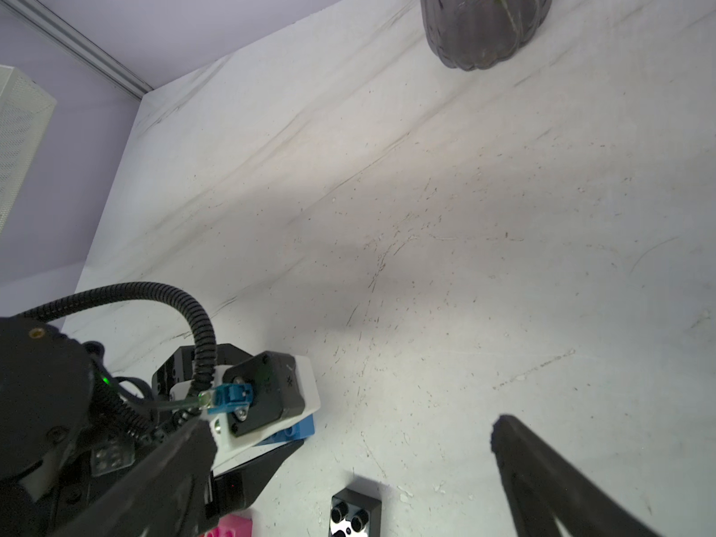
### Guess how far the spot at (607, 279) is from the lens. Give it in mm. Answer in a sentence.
Relative to the camera, the spot at (607, 279) sits at a depth of 197 millimeters.

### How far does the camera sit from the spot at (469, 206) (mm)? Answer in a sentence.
The spot at (469, 206) has a depth from the camera of 249 millimeters.

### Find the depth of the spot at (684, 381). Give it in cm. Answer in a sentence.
In camera coordinates, the spot at (684, 381) has a depth of 17.1 centimeters.

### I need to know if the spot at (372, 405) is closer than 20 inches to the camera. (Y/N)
Y

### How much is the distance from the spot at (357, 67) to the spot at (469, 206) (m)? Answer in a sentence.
The spot at (357, 67) and the spot at (469, 206) sit about 0.220 meters from each other.

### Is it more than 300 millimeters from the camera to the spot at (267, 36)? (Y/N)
Y

